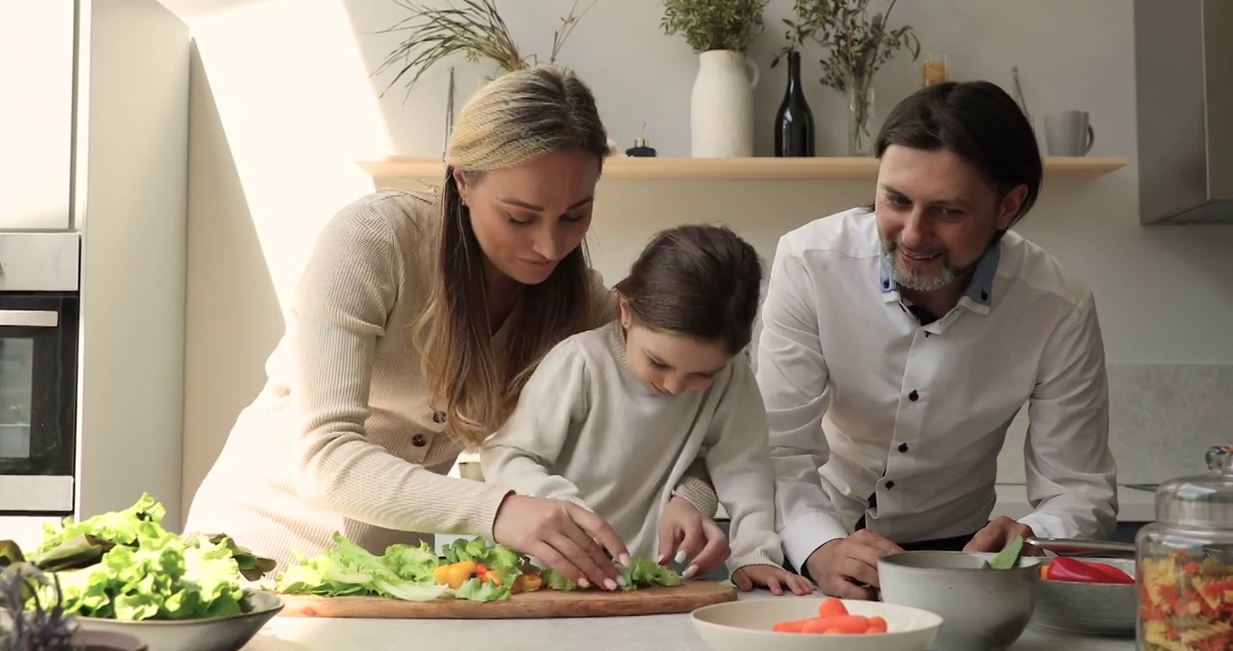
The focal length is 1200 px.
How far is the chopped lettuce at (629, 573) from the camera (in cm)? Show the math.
Opposite edges: (543, 581), (676, 570)
Actual size: about 15.7 cm
Apparent size = sqrt((676 - 543)^2 + (581 - 570)^2) = 133 px
Depth = focal length * actual size / apparent size = 1200 * 15.7 / 133 = 141.7 cm
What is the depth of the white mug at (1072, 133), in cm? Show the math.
Opposite edges: (1044, 133), (1094, 133)
Actual size: about 13.4 cm
Apparent size = 1094 - 1044 = 50 px
Depth = focal length * actual size / apparent size = 1200 * 13.4 / 50 = 321.6 cm
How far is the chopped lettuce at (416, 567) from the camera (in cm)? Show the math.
Opposite edges: (288, 565), (521, 572)
Actual size: about 25.7 cm
Apparent size = sqrt((521 - 288)^2 + (572 - 565)^2) = 233 px
Depth = focal length * actual size / apparent size = 1200 * 25.7 / 233 = 132.4 cm
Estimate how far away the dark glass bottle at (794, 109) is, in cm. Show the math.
Opposite edges: (794, 50), (794, 156)
Actual size: about 28.7 cm
Apparent size = 156 - 50 = 106 px
Depth = focal length * actual size / apparent size = 1200 * 28.7 / 106 = 324.9 cm
